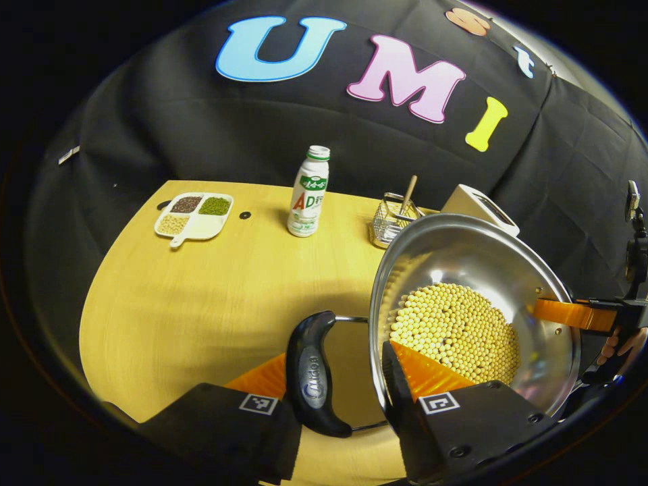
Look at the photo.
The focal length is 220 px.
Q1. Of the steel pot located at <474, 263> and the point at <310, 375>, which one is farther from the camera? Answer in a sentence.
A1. That would be the steel pot located at <474, 263>.

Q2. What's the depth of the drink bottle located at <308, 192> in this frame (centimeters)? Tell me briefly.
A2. 37.5cm from the camera.

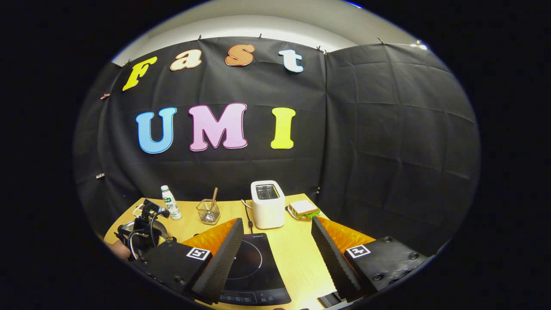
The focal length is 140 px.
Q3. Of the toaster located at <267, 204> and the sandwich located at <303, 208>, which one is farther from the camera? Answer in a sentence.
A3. That would be the sandwich.

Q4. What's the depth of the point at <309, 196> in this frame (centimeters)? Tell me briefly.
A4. 113.6cm from the camera.

